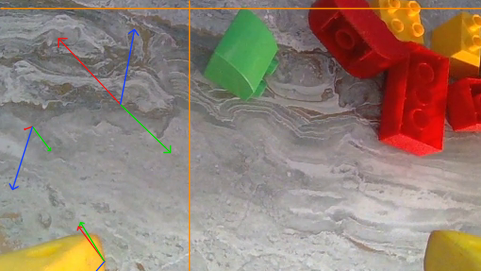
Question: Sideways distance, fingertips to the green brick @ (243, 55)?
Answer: 9 mm to the left

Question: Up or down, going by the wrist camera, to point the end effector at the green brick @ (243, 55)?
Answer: up

